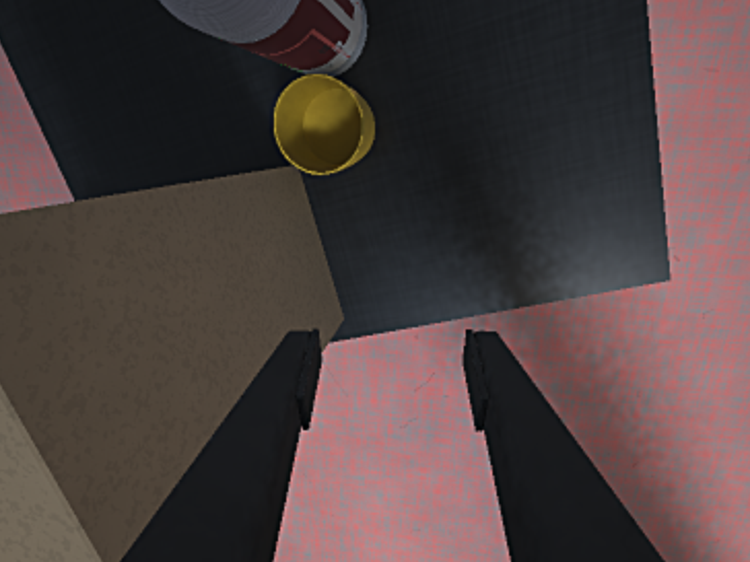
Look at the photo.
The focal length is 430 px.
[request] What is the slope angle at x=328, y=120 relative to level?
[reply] approx. 0°
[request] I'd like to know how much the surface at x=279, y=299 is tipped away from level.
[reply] approx. 90°
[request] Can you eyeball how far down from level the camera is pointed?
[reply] approx. 69°
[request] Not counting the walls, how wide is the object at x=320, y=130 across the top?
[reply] approx. 2 inches
